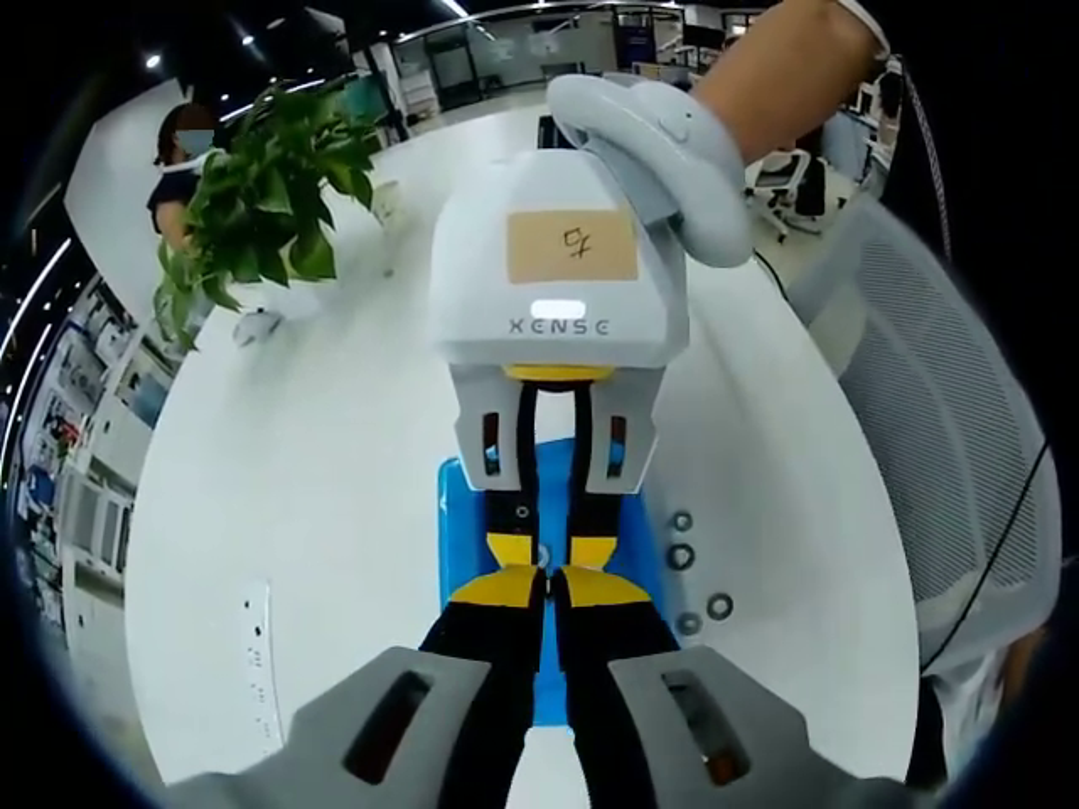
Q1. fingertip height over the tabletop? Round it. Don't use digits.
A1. Twelve centimetres

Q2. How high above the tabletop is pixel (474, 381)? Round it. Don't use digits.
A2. Fourteen centimetres

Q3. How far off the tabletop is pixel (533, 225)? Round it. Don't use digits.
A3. Twenty-one centimetres

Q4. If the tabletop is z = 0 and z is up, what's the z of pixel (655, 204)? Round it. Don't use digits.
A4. Twenty-one centimetres

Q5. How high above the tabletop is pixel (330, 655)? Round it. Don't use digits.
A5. Zero centimetres

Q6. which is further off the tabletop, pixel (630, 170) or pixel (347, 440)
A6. Pixel (630, 170)

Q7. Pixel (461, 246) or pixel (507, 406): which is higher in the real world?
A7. Pixel (461, 246)

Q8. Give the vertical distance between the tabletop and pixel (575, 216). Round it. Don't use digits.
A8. Twenty-one centimetres

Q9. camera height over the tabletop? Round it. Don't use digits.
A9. Twenty-five centimetres

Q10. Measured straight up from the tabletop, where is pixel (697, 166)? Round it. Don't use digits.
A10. Twenty-two centimetres

